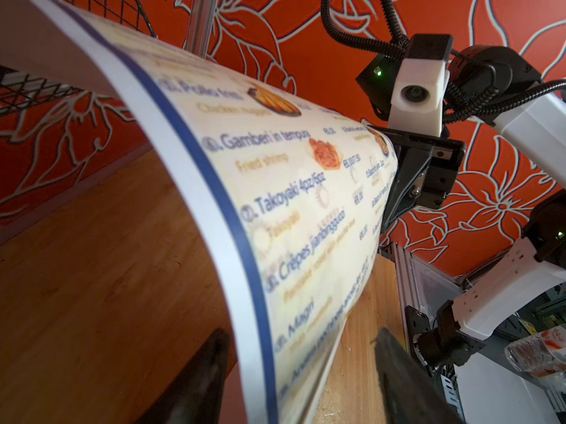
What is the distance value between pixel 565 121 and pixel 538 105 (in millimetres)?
37

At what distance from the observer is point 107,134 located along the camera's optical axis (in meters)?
0.482

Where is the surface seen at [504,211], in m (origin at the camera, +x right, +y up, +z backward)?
(0.615, 0.001, -0.604)

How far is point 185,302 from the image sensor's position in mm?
405

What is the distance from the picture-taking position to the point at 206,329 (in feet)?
1.285

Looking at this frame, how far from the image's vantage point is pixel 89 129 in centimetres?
44.1

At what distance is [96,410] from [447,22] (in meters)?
0.779

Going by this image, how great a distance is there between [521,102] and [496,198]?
19.07 inches

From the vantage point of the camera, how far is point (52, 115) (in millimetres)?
375

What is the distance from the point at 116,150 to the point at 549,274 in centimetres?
79.5

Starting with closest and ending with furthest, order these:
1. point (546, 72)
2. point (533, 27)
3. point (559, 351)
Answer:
point (533, 27) → point (546, 72) → point (559, 351)

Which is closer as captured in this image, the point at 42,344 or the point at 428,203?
the point at 428,203

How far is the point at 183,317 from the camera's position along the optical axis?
0.390 meters

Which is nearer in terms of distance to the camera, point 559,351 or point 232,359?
point 232,359

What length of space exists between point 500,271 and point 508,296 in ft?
0.132

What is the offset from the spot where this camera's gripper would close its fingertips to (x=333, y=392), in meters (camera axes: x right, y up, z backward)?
(0.079, -0.239, -0.309)

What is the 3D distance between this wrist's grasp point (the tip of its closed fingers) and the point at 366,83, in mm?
250

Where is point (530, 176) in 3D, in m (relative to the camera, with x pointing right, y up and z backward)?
(0.619, 0.082, -0.536)

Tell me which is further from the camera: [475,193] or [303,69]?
[475,193]

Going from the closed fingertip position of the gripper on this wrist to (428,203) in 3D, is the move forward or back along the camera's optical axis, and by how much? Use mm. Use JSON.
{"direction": "forward", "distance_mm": 153}

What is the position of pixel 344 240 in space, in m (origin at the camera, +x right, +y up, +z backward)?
(0.025, -0.011, -0.094)

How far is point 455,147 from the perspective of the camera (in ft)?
0.735

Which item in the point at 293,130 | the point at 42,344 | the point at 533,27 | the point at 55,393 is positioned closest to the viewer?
the point at 293,130

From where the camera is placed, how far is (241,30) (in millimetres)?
540

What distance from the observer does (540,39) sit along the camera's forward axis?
39.6 cm

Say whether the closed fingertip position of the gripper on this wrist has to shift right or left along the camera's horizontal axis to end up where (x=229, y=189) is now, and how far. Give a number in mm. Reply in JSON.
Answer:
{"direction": "left", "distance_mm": 21}

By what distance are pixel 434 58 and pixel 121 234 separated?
1.617ft
